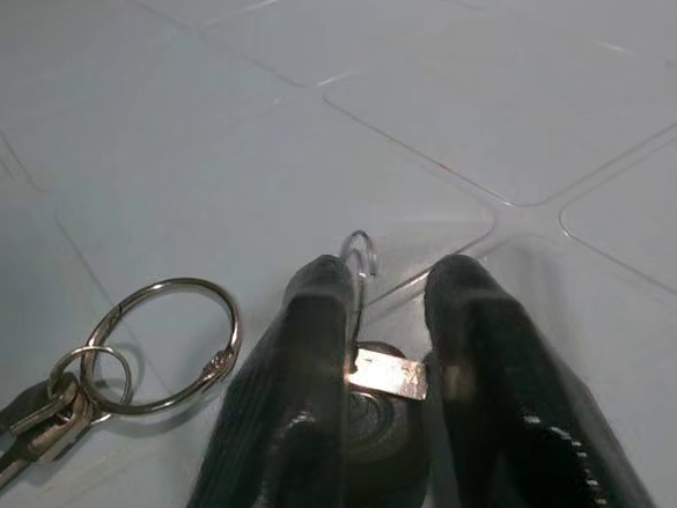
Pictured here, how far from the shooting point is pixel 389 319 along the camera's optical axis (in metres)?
0.110

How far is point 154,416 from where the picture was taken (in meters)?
0.103

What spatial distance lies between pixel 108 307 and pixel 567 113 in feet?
0.520

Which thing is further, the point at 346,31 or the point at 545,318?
the point at 346,31

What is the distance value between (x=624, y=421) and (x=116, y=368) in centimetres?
10.9

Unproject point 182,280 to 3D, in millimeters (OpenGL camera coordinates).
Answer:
(-42, -7, -128)

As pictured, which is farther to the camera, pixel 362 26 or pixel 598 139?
pixel 362 26

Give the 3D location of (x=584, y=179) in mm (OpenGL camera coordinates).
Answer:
(74, 22, -139)

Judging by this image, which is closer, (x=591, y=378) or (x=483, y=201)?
(x=591, y=378)

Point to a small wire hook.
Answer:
(360, 256)

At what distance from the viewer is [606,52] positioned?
0.189m

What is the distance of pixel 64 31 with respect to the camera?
0.860 feet

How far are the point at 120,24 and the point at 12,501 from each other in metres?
0.247

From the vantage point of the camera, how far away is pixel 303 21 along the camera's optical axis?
0.785ft

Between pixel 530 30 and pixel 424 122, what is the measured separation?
8.6 centimetres

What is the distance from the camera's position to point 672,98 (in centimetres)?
16.2

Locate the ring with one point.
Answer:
(166, 345)

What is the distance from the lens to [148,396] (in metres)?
0.106

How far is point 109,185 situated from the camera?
0.531 feet
